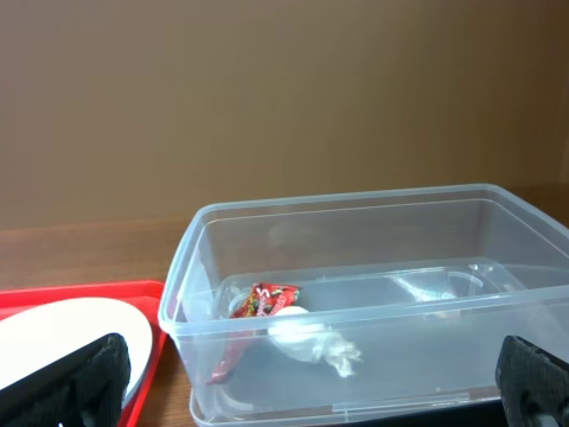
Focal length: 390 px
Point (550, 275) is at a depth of 31.0 cm.
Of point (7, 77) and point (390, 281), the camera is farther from point (7, 77).
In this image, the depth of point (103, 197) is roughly 61.2 cm.
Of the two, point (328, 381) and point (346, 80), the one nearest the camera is point (328, 381).
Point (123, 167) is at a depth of 59.3 cm.
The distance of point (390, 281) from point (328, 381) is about 17.8 cm.
